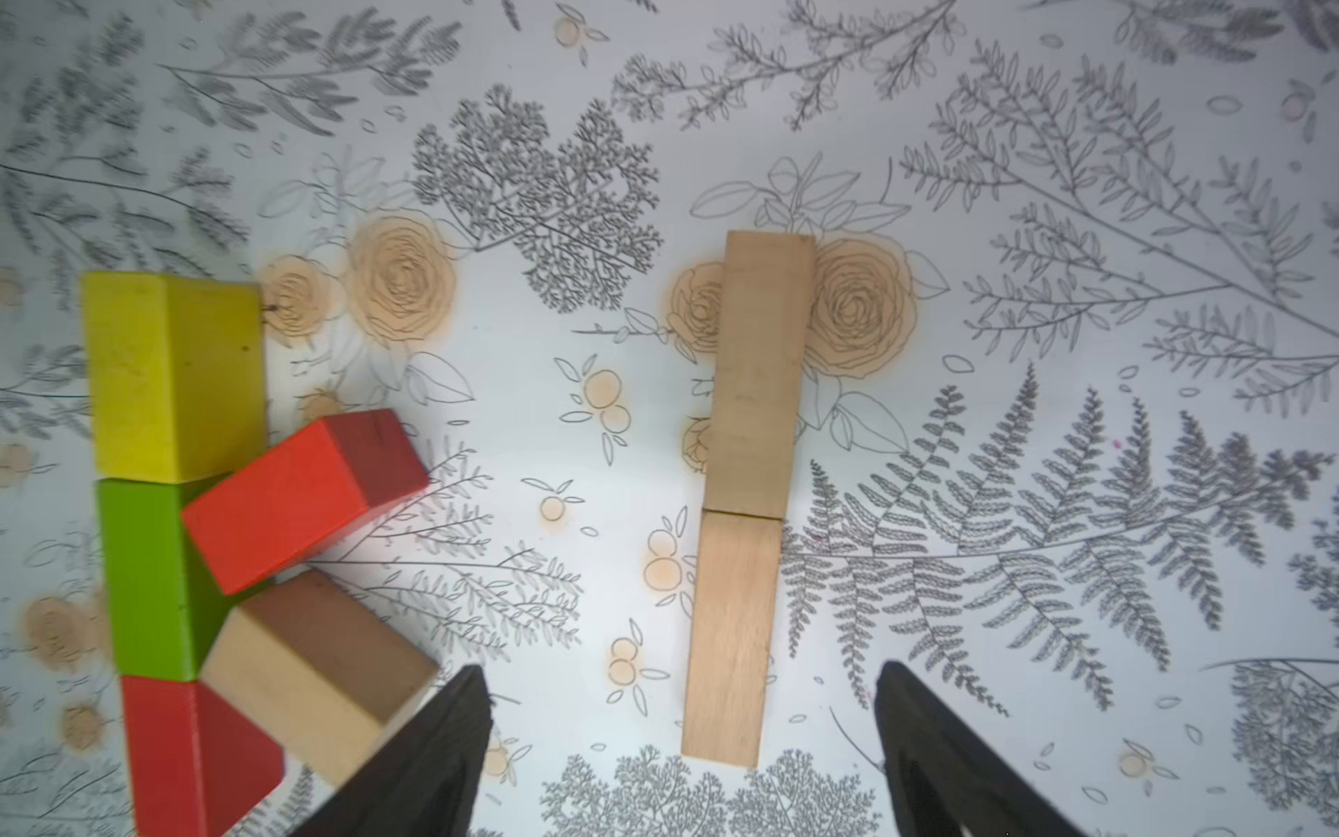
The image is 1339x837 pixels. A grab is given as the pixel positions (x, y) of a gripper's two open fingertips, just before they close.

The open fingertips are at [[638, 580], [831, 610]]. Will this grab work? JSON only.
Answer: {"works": true}

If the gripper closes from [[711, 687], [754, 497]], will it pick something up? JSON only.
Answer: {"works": false, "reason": "too_narrow"}

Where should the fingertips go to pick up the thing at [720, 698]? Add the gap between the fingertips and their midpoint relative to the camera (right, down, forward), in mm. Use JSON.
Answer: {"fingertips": [[669, 494], [817, 513]], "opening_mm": 47, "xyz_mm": [21, 24, 149]}

